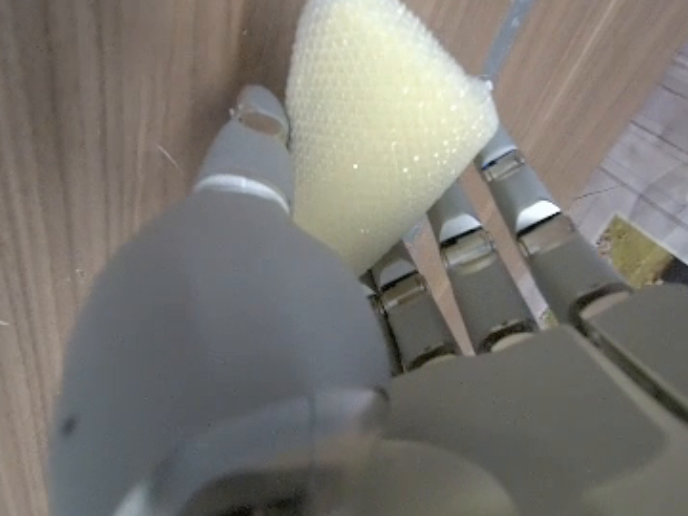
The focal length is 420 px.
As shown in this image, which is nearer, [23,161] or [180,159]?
[23,161]

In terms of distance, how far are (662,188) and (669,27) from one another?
0.133 m

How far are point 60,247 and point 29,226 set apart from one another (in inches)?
0.56

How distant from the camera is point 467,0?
0.711 feet

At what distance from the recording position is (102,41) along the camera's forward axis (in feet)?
0.471

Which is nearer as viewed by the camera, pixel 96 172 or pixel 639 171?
pixel 96 172

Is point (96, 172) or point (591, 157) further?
point (591, 157)

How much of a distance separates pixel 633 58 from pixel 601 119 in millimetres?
51

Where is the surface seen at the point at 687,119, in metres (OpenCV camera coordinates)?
(0.322, -0.119, 0.387)

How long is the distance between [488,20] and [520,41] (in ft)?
0.128

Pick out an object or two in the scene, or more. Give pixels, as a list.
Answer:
- pale yellow sponge [373, 98]

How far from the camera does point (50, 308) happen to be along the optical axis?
0.195m

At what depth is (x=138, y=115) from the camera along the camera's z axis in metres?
0.164

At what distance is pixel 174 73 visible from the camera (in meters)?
0.162

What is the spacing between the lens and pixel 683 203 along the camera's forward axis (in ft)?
1.285

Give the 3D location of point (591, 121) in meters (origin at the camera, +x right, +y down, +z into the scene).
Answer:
(0.224, -0.113, 0.376)

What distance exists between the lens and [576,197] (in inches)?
18.32

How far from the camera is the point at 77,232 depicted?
0.180 m
